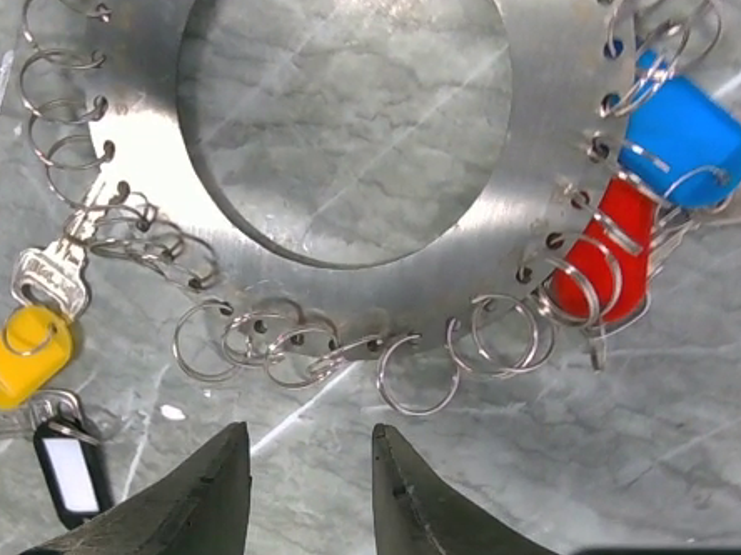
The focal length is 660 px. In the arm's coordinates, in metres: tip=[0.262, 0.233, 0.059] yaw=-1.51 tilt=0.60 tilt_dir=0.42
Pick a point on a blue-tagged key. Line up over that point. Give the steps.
Blue-tagged key: at (683, 137)
Spot straight below the gripper: (354, 371)
Offset right in the image ≈ 0.079 m
Offset up in the image ≈ 0.065 m
Image right, in the arm's axes = (cos(yaw), sin(yaw)) = (cos(-1.51), sin(-1.51)) = (0.061, -0.998)
Image up, in the arm's axes = (-sin(yaw), cos(yaw)) = (0.998, 0.061)
Move = offset right × image right + offset up × image up = 0.079 × (0.061, -0.998) + 0.065 × (0.998, 0.061) = (0.070, -0.075) m
New position = tip + move = (0.262, 0.233) + (0.070, -0.075) = (0.332, 0.158) m
Distance to move = √(0.070² + (-0.075)²) = 0.103 m
Lined up to begin with (within 0.02 m)? 0.103 ≥ 0.02, so no
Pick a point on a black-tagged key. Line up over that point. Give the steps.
Black-tagged key: at (72, 475)
Spot straight below the gripper: (354, 371)
Offset right in the image ≈ -0.098 m
Offset up in the image ≈ -0.044 m
Image right, in the arm's axes = (cos(yaw), sin(yaw)) = (cos(-1.51), sin(-1.51)) = (0.061, -0.998)
Image up, in the arm's axes = (-sin(yaw), cos(yaw)) = (0.998, 0.061)
Move = offset right × image right + offset up × image up = -0.098 × (0.061, -0.998) + (-0.044) × (0.998, 0.061) = (-0.050, 0.095) m
New position = tip + move = (0.262, 0.233) + (-0.050, 0.095) = (0.212, 0.328) m
Distance to move = √((-0.050)² + 0.095²) = 0.107 m
Lined up to begin with (within 0.02 m)? 0.107 ≥ 0.02, so no
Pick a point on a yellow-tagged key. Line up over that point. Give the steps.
Yellow-tagged key: at (19, 357)
Spot straight below the gripper: (354, 371)
Offset right in the image ≈ -0.108 m
Offset up in the image ≈ 0.000 m
Image right, in the arm's axes = (cos(yaw), sin(yaw)) = (cos(-1.51), sin(-1.51)) = (0.061, -0.998)
Image up, in the arm's axes = (-sin(yaw), cos(yaw)) = (0.998, 0.061)
Move = offset right × image right + offset up × image up = -0.108 × (0.061, -0.998) + 0.000 × (0.998, 0.061) = (-0.007, 0.108) m
New position = tip + move = (0.262, 0.233) + (-0.007, 0.108) = (0.255, 0.341) m
Distance to move = √((-0.007)² + 0.108²) = 0.108 m
Lined up to begin with (within 0.02 m)? 0.108 ≥ 0.02, so no
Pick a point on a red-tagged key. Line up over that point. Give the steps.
Red-tagged key: at (611, 262)
Spot straight below the gripper: (354, 371)
Offset right in the image ≈ 0.066 m
Offset up in the image ≈ 0.036 m
Image right, in the arm's axes = (cos(yaw), sin(yaw)) = (cos(-1.51), sin(-1.51)) = (0.061, -0.998)
Image up, in the arm's axes = (-sin(yaw), cos(yaw)) = (0.998, 0.061)
Move = offset right × image right + offset up × image up = 0.066 × (0.061, -0.998) + 0.036 × (0.998, 0.061) = (0.040, -0.064) m
New position = tip + move = (0.262, 0.233) + (0.040, -0.064) = (0.302, 0.169) m
Distance to move = √(0.040² + (-0.064)²) = 0.075 m
Lined up to begin with (within 0.02 m)? 0.075 ≥ 0.02, so no
